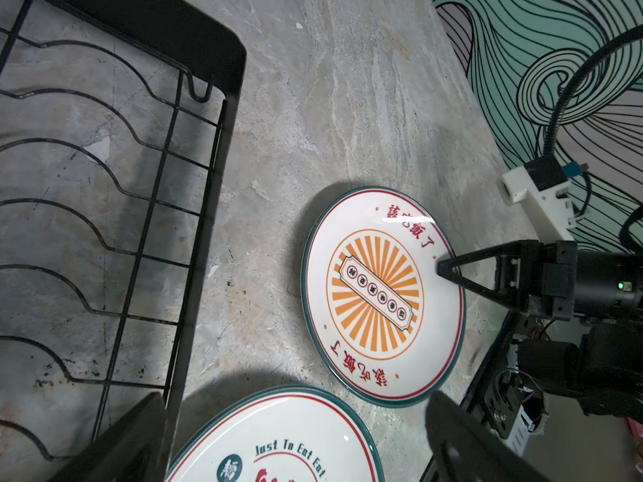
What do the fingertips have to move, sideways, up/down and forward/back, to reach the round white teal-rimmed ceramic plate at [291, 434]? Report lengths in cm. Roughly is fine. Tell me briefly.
About 0 centimeters left, 14 centimeters down and 7 centimeters forward.
